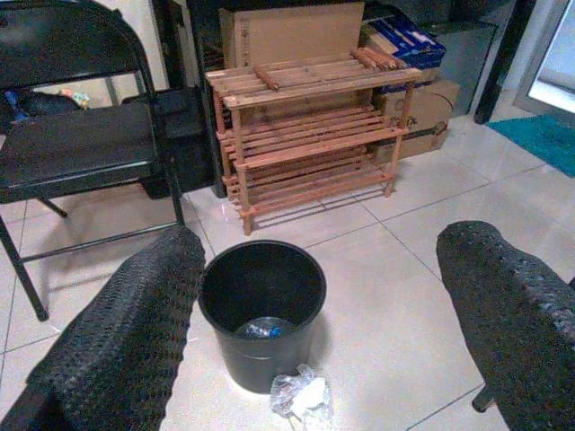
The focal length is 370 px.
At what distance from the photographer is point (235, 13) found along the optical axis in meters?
1.004

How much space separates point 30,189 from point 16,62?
0.254m

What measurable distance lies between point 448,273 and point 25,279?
1.048m

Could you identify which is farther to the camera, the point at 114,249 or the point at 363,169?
the point at 363,169

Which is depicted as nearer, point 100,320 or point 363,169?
point 100,320

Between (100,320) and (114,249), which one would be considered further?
(114,249)

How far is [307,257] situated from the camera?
0.782 m

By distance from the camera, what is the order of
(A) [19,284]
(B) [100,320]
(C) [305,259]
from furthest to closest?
(A) [19,284] → (C) [305,259] → (B) [100,320]

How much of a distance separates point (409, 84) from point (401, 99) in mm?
263

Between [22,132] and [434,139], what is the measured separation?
1.450m

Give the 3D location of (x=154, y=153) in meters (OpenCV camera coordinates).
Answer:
(-0.319, -0.157, 0.861)

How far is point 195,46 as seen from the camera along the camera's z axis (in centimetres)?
100.0

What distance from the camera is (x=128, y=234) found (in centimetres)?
92.7

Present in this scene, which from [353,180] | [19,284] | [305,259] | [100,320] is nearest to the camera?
[100,320]

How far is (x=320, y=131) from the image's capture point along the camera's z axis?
117.0 cm

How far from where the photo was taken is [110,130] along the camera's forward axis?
0.934 metres

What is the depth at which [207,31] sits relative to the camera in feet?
3.532

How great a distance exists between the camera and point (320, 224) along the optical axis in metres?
1.246

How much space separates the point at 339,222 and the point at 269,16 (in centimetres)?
67.4

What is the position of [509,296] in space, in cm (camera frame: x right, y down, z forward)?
(4.3, 1.5, 7.1)

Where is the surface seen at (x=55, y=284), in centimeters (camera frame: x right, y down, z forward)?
(-65.7, 18.2, 101.9)

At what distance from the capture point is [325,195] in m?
1.269

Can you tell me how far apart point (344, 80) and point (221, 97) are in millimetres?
340
